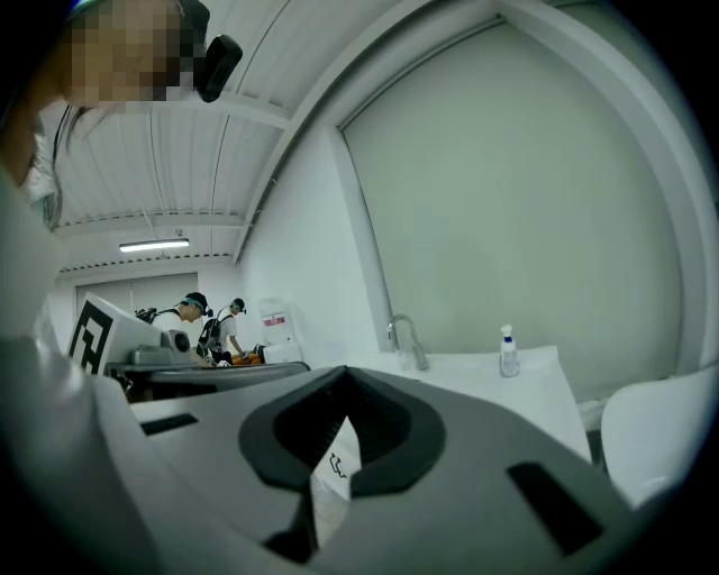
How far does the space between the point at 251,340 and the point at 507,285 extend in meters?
3.897

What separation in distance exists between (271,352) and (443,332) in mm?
1411

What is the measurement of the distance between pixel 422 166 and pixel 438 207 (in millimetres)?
251

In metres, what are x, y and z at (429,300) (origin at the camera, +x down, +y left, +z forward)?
(0.064, -0.380, 0.805)

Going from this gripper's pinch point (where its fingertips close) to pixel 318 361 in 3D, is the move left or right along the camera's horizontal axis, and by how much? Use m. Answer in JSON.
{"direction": "left", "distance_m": 0.295}

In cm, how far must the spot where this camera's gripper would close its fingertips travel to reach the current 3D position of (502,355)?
58.2

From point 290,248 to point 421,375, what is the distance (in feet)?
4.721

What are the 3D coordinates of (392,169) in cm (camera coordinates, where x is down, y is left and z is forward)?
(-69.8, -22.8, 86.2)

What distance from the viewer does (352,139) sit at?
104.4cm

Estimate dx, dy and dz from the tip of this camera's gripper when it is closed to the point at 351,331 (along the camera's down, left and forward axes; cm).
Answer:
(22.0, 1.0, 91.5)

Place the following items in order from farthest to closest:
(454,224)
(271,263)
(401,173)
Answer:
(271,263), (401,173), (454,224)

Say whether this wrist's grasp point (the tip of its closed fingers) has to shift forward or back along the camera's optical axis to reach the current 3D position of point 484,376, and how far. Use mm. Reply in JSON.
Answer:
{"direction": "forward", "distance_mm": 350}

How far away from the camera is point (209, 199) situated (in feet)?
5.523

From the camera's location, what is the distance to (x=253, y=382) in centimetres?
9.2

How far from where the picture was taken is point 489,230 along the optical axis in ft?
1.906

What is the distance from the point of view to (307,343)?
57.81 inches

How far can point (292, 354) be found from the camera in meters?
1.528

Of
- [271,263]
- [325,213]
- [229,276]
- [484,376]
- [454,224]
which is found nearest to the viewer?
[484,376]

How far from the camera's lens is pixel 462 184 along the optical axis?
0.627 metres

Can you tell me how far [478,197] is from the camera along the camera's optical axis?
591mm

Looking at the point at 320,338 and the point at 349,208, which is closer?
the point at 349,208

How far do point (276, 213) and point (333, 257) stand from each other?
3.666 ft

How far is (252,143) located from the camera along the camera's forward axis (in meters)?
1.203

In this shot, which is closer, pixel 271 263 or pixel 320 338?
pixel 320 338

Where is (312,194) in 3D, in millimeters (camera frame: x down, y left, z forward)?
(-706, 311, 1173)

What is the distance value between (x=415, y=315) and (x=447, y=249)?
0.373m

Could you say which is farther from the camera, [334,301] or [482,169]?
[334,301]
